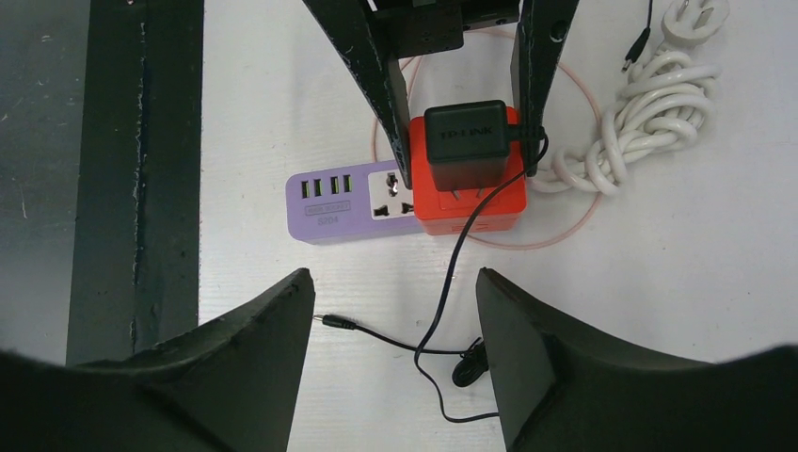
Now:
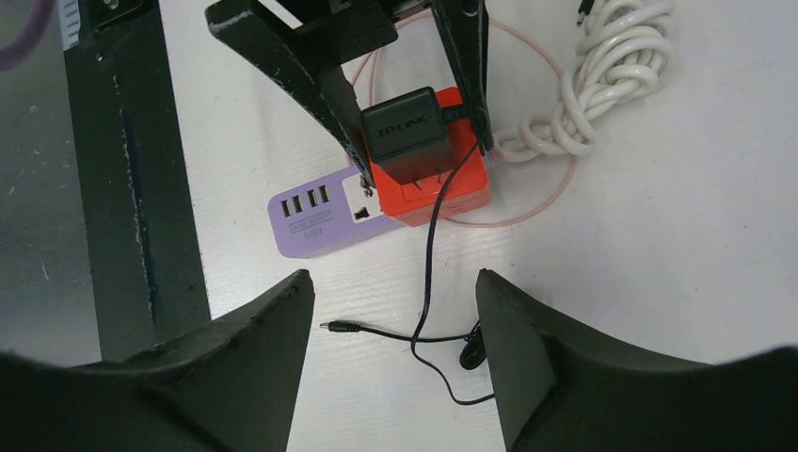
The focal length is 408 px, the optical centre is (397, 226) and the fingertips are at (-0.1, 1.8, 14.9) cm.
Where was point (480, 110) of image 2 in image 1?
[539, 135]
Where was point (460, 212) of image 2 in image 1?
[485, 230]
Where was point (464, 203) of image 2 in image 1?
[492, 223]
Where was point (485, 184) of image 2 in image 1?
[523, 207]
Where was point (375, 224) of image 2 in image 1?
[393, 225]
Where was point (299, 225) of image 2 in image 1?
[315, 209]
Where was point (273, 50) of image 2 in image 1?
[353, 27]
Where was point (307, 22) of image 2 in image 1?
[383, 8]
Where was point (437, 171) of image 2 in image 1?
[478, 186]
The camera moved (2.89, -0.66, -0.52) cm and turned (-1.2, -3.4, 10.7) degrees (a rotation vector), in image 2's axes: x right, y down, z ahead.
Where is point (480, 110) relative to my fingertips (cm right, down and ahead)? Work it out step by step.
Match in image 1: (539, 135)
Lens distortion: small
Without the rotation = (539, 135) rotated by (1.2, 3.4, -10.7) degrees = (547, 96)
Parallax in x = 547 - 480 = 67 px
Pixels from centre = 547 - 397 = 150 px
Depth = (focal length * move right - pixels from centre * move ahead) / parallax = (408 * 2.89 - 150 * (-0.52)) / 67 = (1179.12 - (-78)) / 67 = 1257.12 / 67 = 18.8 cm
Right of the camera = (x - centre x) * depth / focal length = (480 - 397) * 18.8 / 408 = 3.8 cm
Down from the camera = (y - centre y) * depth / focal length = (110 - 226) * 18.8 / 408 = -5.3 cm
Offset = (right, down, depth) - fingertips = (3.8, -5.3, 18.8) - (-0.1, 1.8, 14.9) = (3.9, -7.1, 3.9) cm
Between the fingers? no
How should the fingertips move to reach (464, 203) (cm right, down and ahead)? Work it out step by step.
Match in image 1: (492, 223)
Lens distortion: small
Without the rotation = (492, 223) rotated by (1.2, 3.4, -10.7) degrees = (515, 194)
Parallax in x = 515 - 464 = 51 px
Pixels from centre = 515 - 397 = 118 px
Depth = (focal length * move right - pixels from centre * move ahead) / parallax = (408 * 2.89 - 118 * (-0.52)) / 51 = (1179.12 - (-61.36)) / 51 = 1240.48 / 51 = 24.3 cm
Right of the camera = (x - centre x) * depth / focal length = (464 - 397) * 24.3 / 408 = 4.0 cm
Down from the camera = (y - centre y) * depth / focal length = (203 - 226) * 24.3 / 408 = -1.4 cm
Offset = (right, down, depth) - fingertips = (4.0, -1.4, 24.3) - (-0.1, 1.8, 14.9) = (4.1, -3.2, 9.4) cm
Between the fingers? no
